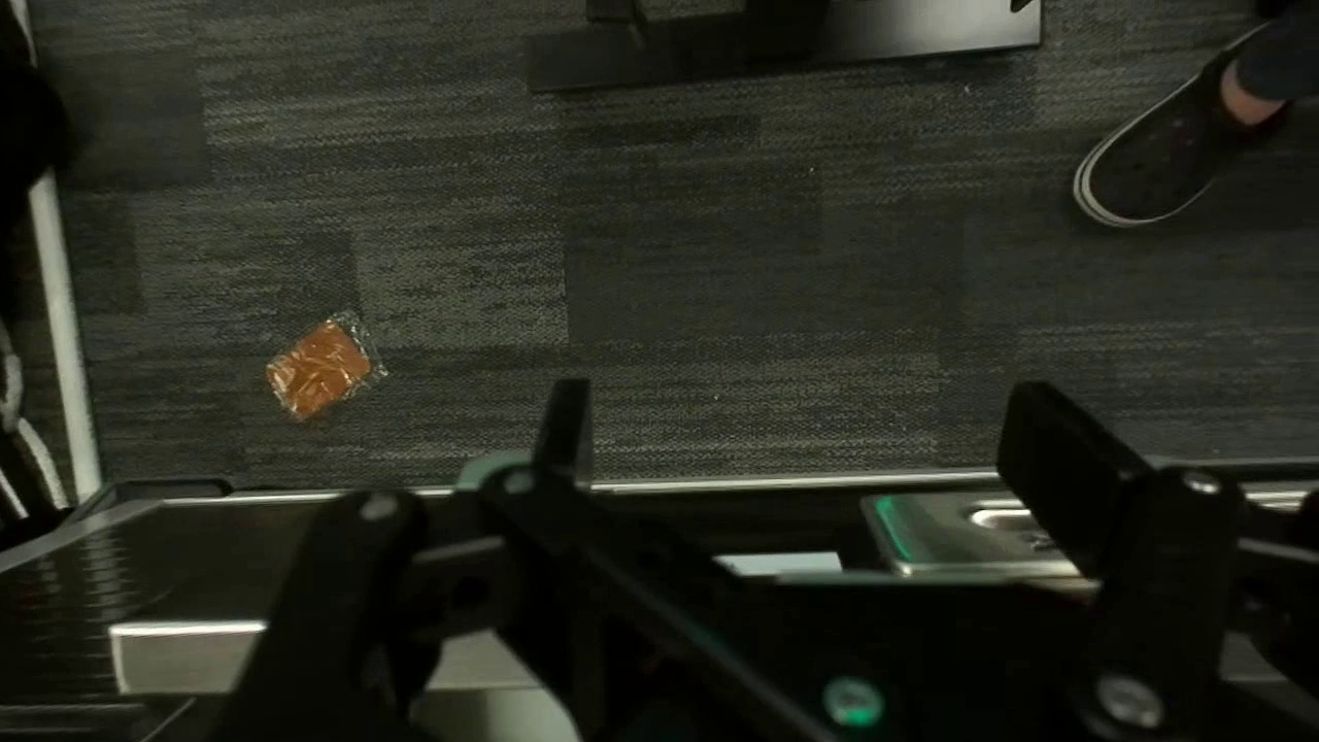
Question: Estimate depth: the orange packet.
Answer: 115.7 cm

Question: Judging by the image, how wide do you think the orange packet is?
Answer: 11.9 cm

